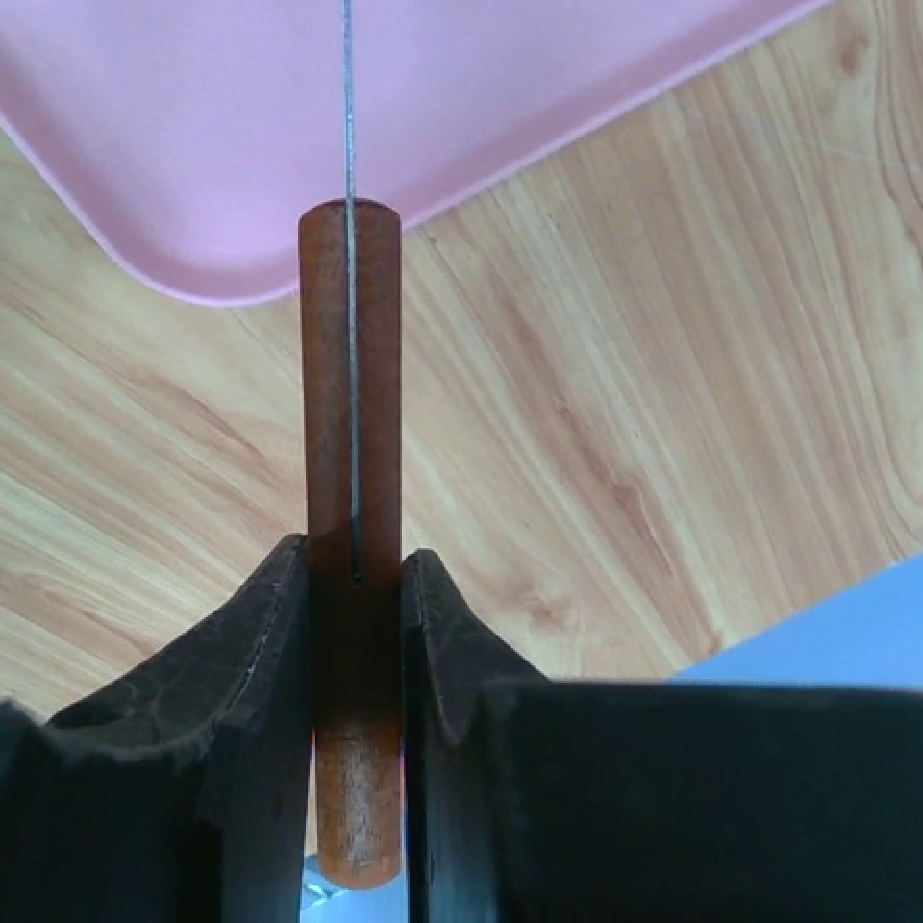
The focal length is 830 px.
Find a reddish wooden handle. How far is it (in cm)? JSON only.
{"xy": [370, 777], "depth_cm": 3.2}
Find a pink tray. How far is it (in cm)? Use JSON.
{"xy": [166, 104], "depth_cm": 18.8}
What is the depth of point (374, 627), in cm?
10.1
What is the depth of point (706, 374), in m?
0.28
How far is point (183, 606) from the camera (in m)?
0.31
